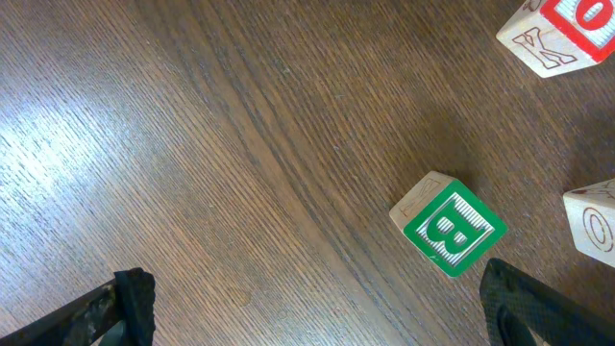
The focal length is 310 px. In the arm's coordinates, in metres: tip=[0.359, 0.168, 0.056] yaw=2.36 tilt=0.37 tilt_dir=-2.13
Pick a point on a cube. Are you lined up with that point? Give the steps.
Cube: pixel (588, 201)
Spot straight below the gripper: (317, 229)
Gap right in the picture ≈ 0.116 m
Gap up in the picture ≈ 0.019 m
Picture right, in the arm's axes = (cos(yaw), sin(yaw)) = (cos(2.36), sin(2.36)) = (-0.710, 0.704)
Picture up, in the arm's axes = (-sin(yaw), cos(yaw)) = (-0.704, -0.710)
Move = gap right × picture right + gap up × picture up = 0.116 × (-0.710, 0.704) + 0.019 × (-0.704, -0.710) = (-0.096, 0.068) m
New position = tip + move = (0.359, 0.168) + (-0.096, 0.068) = (0.263, 0.236) m
Length of the move = √((-0.096)² + 0.068²) = 0.118 m
Lined up (within 0.02 m)? 0.118 ≥ 0.02, so no
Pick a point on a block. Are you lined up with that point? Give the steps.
Block: pixel (558, 33)
Spot straight below the gripper: (317, 229)
Gap right in the picture ≈ 0.088 m
Gap up in the picture ≈ 0.083 m
Picture right, in the arm's axes = (cos(yaw), sin(yaw)) = (cos(2.36), sin(2.36)) = (-0.710, 0.704)
Picture up, in the arm's axes = (-sin(yaw), cos(yaw)) = (-0.704, -0.710)
Move = gap right × picture right + gap up × picture up = 0.088 × (-0.710, 0.704) + 0.083 × (-0.704, -0.710) = (-0.121, 0.003) m
New position = tip + move = (0.359, 0.168) + (-0.121, 0.003) = (0.238, 0.171) m
Length of the move = √((-0.121)² + 0.003²) = 0.121 m
Lined up (within 0.02 m)? 0.121 ≥ 0.02, so no
